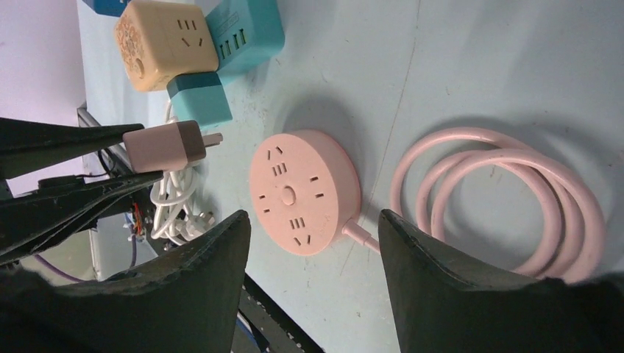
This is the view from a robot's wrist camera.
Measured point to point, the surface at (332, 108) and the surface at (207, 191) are 9 inches apart.
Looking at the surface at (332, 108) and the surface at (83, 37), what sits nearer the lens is the surface at (332, 108).
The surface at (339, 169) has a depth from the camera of 9 inches.
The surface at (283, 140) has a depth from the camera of 10 inches.
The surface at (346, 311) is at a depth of 11 inches.
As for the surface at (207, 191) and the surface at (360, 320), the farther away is the surface at (207, 191).
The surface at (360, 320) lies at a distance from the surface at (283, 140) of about 6 inches.
